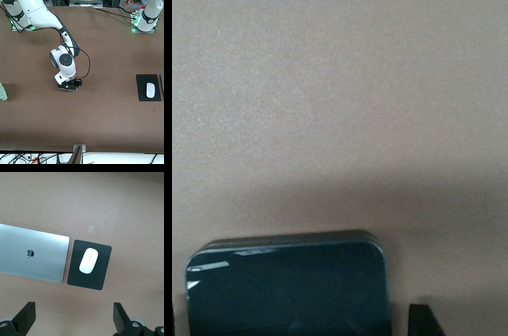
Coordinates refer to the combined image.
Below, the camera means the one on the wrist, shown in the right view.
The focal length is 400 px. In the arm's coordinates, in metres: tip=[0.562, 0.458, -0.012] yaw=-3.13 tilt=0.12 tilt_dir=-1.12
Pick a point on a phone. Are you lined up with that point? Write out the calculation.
Phone: pixel (286, 326)
Going straight down, the gripper lands at: (294, 313)
Offset right in the picture ≈ 0.000 m
Offset up in the picture ≈ 0.004 m
Picture right, in the arm's axes = (cos(yaw), sin(yaw)) = (cos(-3.13), sin(-3.13)) = (-1.000, -0.012)
Picture up, in the arm's axes = (-sin(yaw), cos(yaw)) = (0.012, -1.000)
Move = offset right · picture right + offset up · picture up = 0.000 · (-1.000, -0.012) + 0.004 · (0.012, -1.000) = (0.000, -0.004) m
Target = tip + move = (0.562, 0.458) + (0.000, -0.004) = (0.562, 0.454) m
Length of the move = √(0.000² + (-0.004)²) = 0.004 m
Lined up (within 0.02 m)? 0.004 < 0.02, so yes
